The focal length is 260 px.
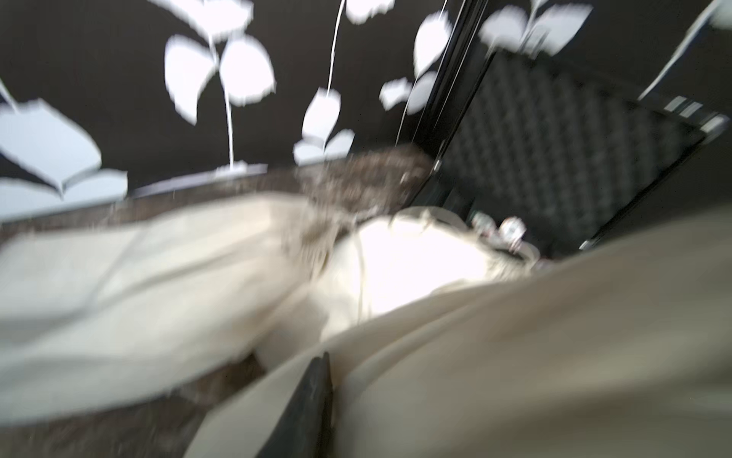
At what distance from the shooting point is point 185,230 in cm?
20.3

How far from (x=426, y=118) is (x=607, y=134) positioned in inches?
14.43

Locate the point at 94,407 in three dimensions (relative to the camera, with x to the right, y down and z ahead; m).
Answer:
(-0.205, 0.135, 0.198)

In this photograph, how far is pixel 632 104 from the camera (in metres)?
0.35

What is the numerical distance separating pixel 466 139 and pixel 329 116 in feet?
0.86

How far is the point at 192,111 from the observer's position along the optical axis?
364 millimetres

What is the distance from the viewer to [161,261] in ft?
0.62

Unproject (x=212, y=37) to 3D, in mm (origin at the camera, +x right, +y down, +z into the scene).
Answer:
(-187, -219, 325)

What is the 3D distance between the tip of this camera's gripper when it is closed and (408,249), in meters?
0.17

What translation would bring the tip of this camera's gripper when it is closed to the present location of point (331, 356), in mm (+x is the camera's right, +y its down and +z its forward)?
(-12, 2, 12)

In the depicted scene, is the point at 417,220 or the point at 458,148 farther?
the point at 458,148

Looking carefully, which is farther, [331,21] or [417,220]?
[331,21]

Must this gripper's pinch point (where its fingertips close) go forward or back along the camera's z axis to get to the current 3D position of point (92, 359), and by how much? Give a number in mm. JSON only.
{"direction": "forward", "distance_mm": 57}

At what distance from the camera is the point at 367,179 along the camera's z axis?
1.626 feet

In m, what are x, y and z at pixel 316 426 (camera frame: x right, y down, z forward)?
(-0.011, 0.049, 0.066)

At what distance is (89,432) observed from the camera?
195mm

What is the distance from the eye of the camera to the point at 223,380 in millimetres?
236

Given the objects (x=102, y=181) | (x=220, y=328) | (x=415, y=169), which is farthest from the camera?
(x=415, y=169)

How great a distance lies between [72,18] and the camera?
253 mm

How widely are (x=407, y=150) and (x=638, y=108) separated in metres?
0.38

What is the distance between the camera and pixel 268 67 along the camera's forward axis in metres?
0.39

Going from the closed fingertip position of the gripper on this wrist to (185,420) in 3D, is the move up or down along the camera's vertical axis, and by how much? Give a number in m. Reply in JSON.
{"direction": "down", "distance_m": 0.103}

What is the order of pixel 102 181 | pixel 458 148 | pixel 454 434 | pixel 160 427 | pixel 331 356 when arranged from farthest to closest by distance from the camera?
pixel 458 148 → pixel 102 181 → pixel 160 427 → pixel 331 356 → pixel 454 434

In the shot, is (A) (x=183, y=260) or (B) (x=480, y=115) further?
(B) (x=480, y=115)

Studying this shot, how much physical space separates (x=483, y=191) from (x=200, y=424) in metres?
0.51

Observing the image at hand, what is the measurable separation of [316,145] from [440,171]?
0.843 feet

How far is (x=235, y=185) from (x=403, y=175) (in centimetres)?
31.8
